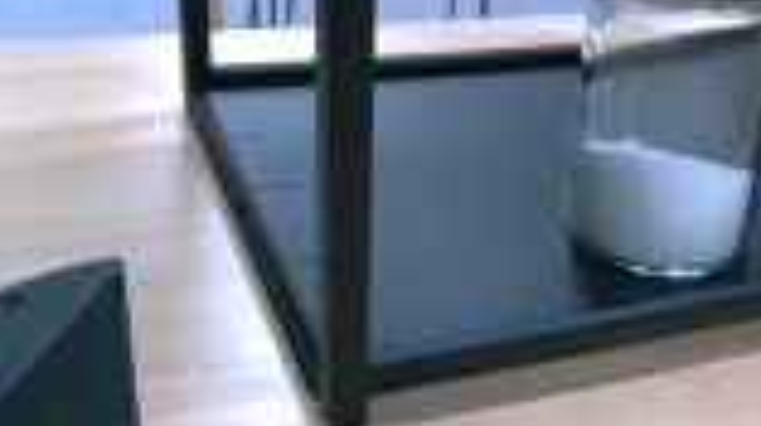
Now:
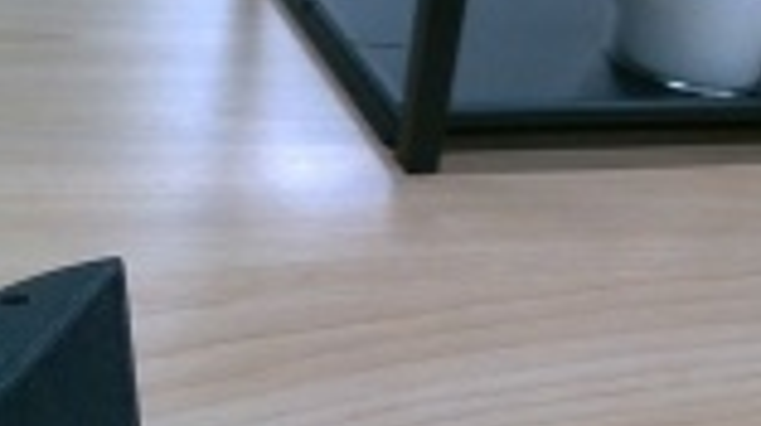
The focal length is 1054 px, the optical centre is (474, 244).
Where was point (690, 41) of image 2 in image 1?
[654, 222]
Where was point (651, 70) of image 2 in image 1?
[614, 254]
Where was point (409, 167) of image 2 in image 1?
out of view
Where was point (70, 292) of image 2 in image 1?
on the gripper
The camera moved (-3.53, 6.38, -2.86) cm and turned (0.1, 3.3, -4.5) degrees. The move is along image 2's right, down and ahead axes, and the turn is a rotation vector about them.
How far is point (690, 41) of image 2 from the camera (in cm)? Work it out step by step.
In image 1: (654, 222)
Lens distortion: small
With the camera's turn undone = (654, 222) rotated by (-0.1, -3.3, 4.5) degrees = (593, 236)
Parallax in y = 236 − 41 = 195 px
Pixels from centre = 236 − 244 = -8 px
Depth = (focal length × move down − pixels from centre × move ahead) ÷ parallax = (1054 × 6.38 − (-8) × (-2.86)) ÷ 195 = (6724.52 − 22.88) ÷ 195 = 6701.64 ÷ 195 = 34.4 cm
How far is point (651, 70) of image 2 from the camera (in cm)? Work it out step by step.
In image 1: (614, 254)
Lens distortion: small
With the camera's turn undone = (614, 254) rotated by (-0.1, -3.3, 4.5) degrees = (551, 264)
Parallax in y = 264 − 70 = 194 px
Pixels from centre = 264 − 244 = 20 px
Depth = (focal length × move down − pixels from centre × move ahead) ÷ parallax = (1054 × 6.38 − 20 × (-2.86)) ÷ 194 = (6724.52 − (-57.2)) ÷ 194 = 6781.72 ÷ 194 = 35.0 cm
